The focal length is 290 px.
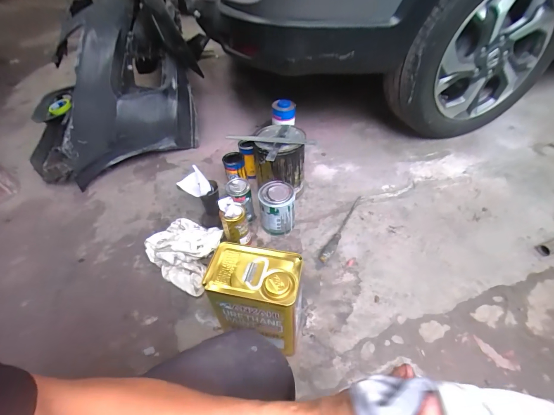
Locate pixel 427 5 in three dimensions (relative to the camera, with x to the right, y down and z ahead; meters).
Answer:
(0.402, -0.540, 0.782)

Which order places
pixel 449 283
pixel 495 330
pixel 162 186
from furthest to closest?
pixel 162 186, pixel 449 283, pixel 495 330

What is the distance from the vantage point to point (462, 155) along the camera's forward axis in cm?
109.0

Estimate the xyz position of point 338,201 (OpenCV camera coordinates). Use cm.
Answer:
(20.3, -1.8, 96.0)

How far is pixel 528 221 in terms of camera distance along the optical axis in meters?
0.872

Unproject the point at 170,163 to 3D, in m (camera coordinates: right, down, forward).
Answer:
(-0.426, -0.177, 1.173)

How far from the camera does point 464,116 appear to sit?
43.90 inches

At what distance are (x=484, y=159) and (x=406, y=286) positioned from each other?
0.641 meters

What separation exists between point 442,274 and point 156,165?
1047mm

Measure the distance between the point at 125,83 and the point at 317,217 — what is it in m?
0.907

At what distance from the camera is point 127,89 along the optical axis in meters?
1.138

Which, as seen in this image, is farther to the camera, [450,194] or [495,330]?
[450,194]

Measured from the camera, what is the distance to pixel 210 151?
122.0cm

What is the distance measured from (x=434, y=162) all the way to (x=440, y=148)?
85mm

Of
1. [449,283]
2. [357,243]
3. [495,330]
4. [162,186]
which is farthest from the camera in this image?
[162,186]

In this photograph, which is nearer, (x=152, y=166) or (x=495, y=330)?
(x=495, y=330)

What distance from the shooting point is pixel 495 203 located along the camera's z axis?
0.933 m

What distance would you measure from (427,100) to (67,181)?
138.9 centimetres

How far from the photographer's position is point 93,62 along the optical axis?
3.486 ft

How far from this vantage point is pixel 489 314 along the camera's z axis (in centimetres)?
69.8

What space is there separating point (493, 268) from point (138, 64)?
194.8cm

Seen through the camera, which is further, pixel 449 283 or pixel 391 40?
pixel 391 40

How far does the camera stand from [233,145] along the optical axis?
132.5cm
